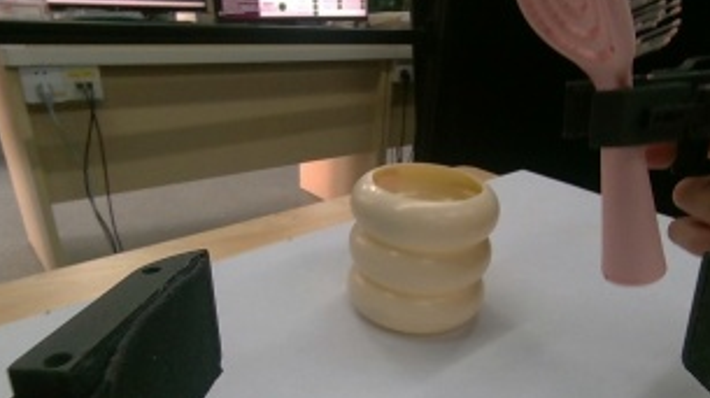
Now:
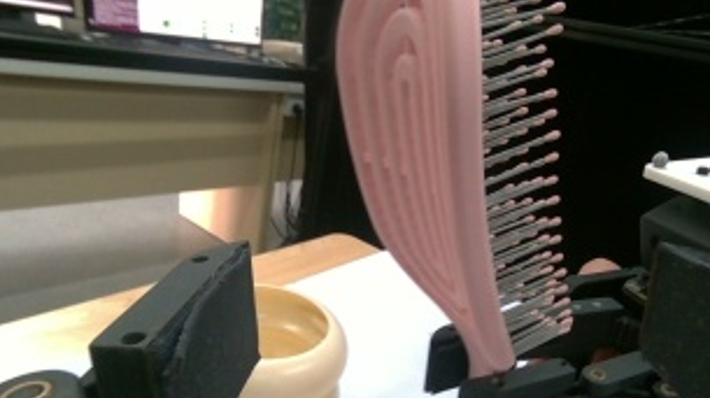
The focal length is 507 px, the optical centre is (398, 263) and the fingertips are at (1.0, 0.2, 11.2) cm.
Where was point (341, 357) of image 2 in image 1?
[494, 211]
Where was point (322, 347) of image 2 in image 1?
[477, 199]
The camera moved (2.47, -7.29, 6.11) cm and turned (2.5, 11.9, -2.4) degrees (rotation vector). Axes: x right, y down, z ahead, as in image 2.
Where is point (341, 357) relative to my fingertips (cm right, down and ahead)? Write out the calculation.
In image 1: (494, 211)
Lens distortion: small
With the camera's turn undone = (494, 211) rotated by (-2.5, -11.9, 2.4) degrees = (389, 236)
Disparity in y = 236 - 357 = -121 px
Pixels from centre = 236 - 263 = -27 px
Depth = (focal length * move down - pixels from centre * move ahead) / disparity = (507 * (-7.29) - (-27) * 6.11) / (-121) = (-3696.03 - (-164.97)) / (-121) = -3531.06 / (-121) = 29.2 cm
Right of the camera = (x - centre x) * depth / focal length = (341 - 398) * 29.2 / 507 = -3.3 cm
Down from the camera = (y - centre y) * depth / focal length = (357 - 263) * 29.2 / 507 = 5.4 cm
Offset = (right, down, depth) - fingertips = (-3.3, 5.4, 29.2) - (1.0, 0.2, 11.2) = (-4.3, 5.2, 18.0) cm
Would the fingertips close on that exact spot? no
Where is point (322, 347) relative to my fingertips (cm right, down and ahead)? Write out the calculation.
In image 1: (477, 199)
Lens distortion: small
With the camera's turn undone = (477, 199) rotated by (-2.5, -11.9, 2.4) degrees = (373, 223)
Disparity in y = 223 - 347 = -124 px
Pixels from centre = 223 - 263 = -40 px
Depth = (focal length * move down - pixels from centre * move ahead) / disparity = (507 * (-7.29) - (-40) * 6.11) / (-124) = (-3696.03 - (-244.4)) / (-124) = -3451.63 / (-124) = 27.8 cm
Right of the camera = (x - centre x) * depth / focal length = (322 - 398) * 27.8 / 507 = -4.2 cm
Down from the camera = (y - centre y) * depth / focal length = (347 - 263) * 27.8 / 507 = 4.6 cm
Offset = (right, down, depth) - fingertips = (-4.2, 4.6, 27.8) - (1.0, 0.2, 11.2) = (-5.2, 4.4, 16.6) cm
Would the fingertips close on that exact spot? no
